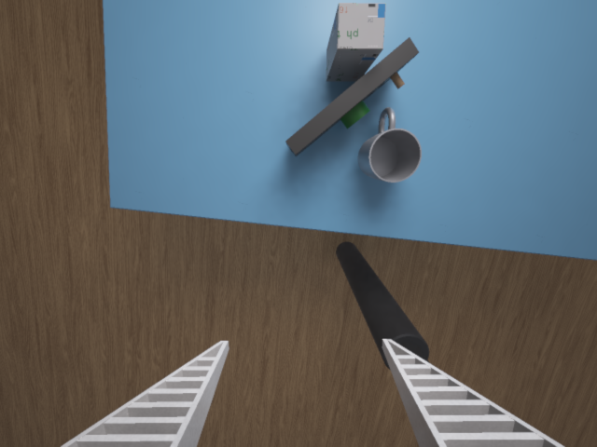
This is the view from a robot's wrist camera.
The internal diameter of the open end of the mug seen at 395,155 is 2.7 inches.
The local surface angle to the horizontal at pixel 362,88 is 0°.
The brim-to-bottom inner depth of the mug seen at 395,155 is 3.1 inches.
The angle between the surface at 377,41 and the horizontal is 0°.
